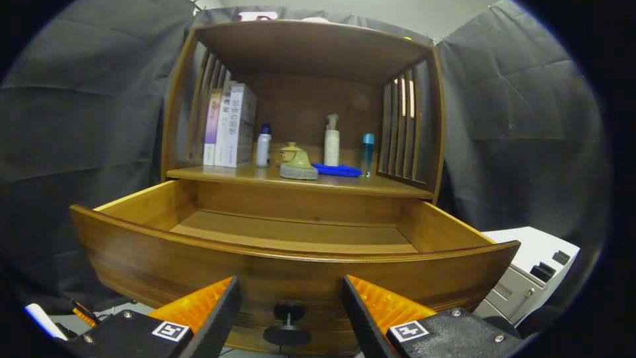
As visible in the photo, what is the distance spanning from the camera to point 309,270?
0.139 m

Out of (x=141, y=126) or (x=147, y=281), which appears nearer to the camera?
(x=147, y=281)

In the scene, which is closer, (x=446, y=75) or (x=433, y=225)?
(x=433, y=225)

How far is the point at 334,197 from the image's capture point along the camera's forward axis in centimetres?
50.7

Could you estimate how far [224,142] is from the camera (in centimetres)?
51.5

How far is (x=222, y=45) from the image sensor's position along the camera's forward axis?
0.409 meters

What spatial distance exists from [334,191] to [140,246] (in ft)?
1.028

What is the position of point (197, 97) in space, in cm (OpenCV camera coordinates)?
(-28.3, -23.1, 43.1)

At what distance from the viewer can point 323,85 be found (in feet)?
2.238

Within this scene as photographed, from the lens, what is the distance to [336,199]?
50.8 centimetres

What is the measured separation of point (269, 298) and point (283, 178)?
29.8cm

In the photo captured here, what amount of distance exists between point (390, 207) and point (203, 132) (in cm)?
52.9

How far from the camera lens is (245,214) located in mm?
495

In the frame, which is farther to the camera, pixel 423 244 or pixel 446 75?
pixel 446 75

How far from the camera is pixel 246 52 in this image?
46.5 cm

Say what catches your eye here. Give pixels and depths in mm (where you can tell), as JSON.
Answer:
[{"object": "pump bottle", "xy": [331, 140], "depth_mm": 630}, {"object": "white spray bottle", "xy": [263, 146], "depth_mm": 577}, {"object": "green lidded pot", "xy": [288, 154]}, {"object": "countertop", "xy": [365, 185], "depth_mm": 426}, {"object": "wooden drawer", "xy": [292, 259], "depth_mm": 137}, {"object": "teal tube", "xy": [368, 153], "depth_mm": 638}]

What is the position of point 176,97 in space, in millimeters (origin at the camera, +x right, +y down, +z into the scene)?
(-281, -197, 346)

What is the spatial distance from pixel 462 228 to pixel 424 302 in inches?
6.49
